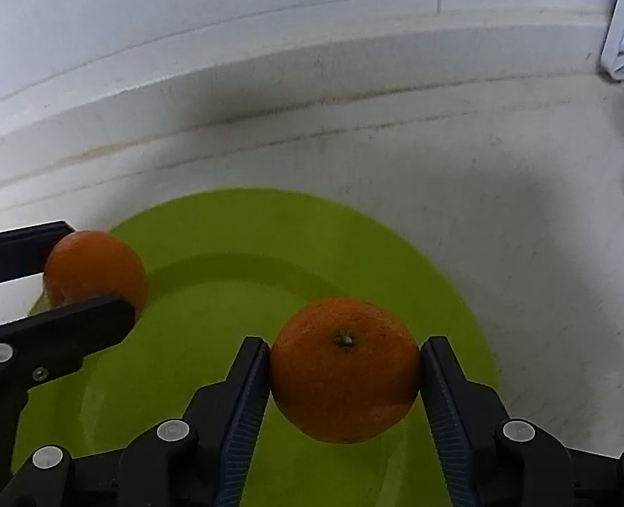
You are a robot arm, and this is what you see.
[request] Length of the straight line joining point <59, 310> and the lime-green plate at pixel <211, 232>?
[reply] 0.097 m
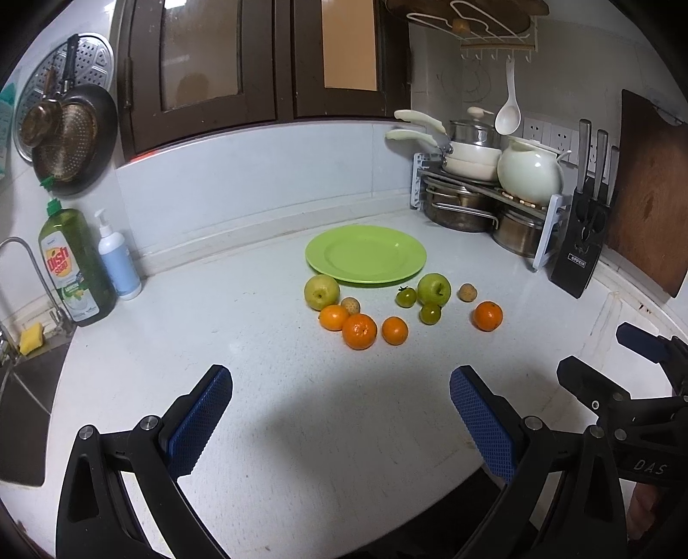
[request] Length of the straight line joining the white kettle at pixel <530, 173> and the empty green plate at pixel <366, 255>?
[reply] 0.374 m
